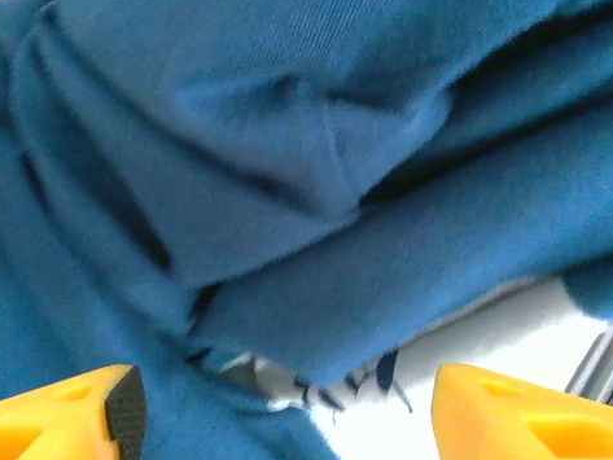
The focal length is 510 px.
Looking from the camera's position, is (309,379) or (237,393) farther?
(237,393)

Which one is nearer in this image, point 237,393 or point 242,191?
point 242,191

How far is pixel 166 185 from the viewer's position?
144 mm

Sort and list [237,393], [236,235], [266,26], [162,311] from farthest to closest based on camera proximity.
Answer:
[237,393] → [162,311] → [236,235] → [266,26]

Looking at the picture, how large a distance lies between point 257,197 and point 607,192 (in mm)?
80

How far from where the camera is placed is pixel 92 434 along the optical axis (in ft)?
0.24

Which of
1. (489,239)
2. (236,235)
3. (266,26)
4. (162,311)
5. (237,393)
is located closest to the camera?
(266,26)

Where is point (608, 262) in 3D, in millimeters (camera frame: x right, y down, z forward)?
(74, 8, 129)

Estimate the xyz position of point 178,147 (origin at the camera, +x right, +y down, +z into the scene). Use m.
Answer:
(-0.034, -0.022, 0.132)

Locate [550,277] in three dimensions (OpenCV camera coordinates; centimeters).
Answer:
(6.4, 1.2, 13.7)

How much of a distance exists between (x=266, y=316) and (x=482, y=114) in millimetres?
89

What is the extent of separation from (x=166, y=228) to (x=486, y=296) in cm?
9.6

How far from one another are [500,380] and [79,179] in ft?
0.45

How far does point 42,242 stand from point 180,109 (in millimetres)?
92

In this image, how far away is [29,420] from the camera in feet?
0.23

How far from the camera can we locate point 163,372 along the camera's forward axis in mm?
195

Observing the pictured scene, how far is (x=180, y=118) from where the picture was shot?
116 millimetres

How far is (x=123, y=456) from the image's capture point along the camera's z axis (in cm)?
8.5

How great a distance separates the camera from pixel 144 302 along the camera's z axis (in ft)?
0.60

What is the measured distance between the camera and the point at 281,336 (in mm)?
160

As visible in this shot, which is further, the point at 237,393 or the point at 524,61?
the point at 237,393

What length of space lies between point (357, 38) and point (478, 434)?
72mm

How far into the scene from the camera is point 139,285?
0.582ft
